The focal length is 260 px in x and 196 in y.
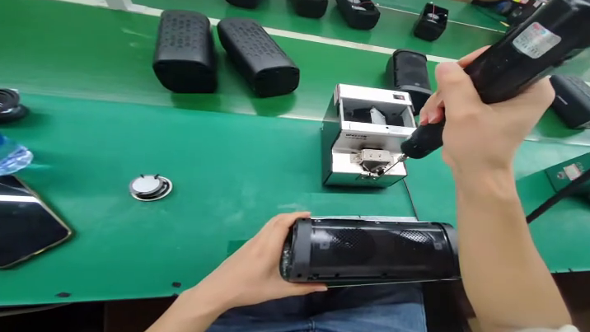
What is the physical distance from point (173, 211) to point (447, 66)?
0.422 meters

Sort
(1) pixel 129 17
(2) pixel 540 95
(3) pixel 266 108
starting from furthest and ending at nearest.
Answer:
(1) pixel 129 17, (3) pixel 266 108, (2) pixel 540 95

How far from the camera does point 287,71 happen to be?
0.523m

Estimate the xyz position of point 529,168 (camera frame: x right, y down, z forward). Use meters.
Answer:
(0.568, 0.010, 0.533)

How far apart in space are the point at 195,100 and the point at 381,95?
38.2 cm

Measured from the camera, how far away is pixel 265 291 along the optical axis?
1.039 feet

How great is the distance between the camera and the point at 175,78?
0.520 meters

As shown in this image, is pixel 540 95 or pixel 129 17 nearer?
pixel 540 95

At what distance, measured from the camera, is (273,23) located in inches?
36.12

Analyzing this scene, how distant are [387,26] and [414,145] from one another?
2.998 ft

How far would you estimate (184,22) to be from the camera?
0.552 m

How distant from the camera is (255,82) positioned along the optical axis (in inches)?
20.67

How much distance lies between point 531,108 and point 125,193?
1.680 feet

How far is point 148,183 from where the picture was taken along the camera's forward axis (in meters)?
0.422

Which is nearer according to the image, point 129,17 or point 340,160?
point 340,160

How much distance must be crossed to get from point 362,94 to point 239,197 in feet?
0.966

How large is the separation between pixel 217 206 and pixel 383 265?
0.868 ft

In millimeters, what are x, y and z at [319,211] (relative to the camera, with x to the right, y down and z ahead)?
(45, 101, 437)

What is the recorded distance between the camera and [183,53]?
0.502 metres

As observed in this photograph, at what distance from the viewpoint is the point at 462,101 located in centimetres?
16.1

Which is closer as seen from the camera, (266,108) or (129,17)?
(266,108)

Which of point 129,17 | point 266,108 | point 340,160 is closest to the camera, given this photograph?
point 340,160

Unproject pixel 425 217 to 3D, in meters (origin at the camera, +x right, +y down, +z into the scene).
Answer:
(0.237, 0.125, 0.434)
